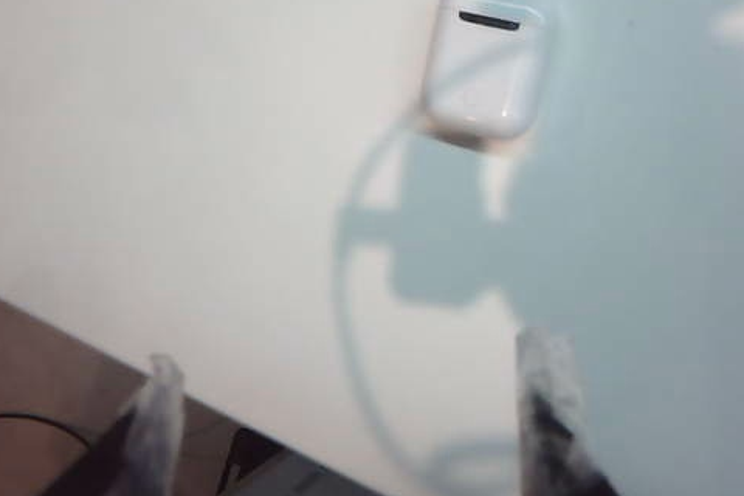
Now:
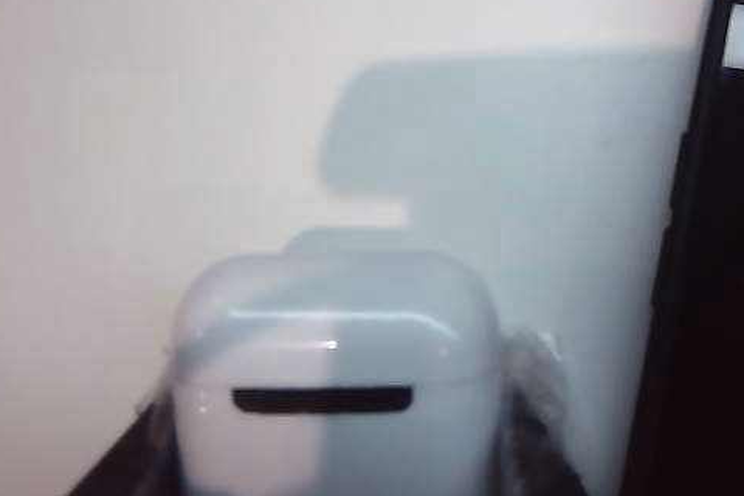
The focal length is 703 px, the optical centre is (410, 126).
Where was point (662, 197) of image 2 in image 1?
out of view
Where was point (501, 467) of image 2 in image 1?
on the gripper
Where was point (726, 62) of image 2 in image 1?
out of view
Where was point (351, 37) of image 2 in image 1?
out of view
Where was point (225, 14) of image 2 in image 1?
out of view
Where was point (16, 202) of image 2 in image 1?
out of view
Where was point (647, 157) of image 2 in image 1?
out of view
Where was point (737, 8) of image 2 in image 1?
out of view
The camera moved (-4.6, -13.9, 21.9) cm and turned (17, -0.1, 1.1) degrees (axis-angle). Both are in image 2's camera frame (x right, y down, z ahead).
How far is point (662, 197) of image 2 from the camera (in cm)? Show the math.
Match in image 1: out of view, so can't triangulate
Depth by eye ≈ 11.3 cm
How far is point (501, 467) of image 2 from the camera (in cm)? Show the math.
Match in image 1: it moves with the camera, so can't triangulate
Depth by eye ≈ 8.2 cm
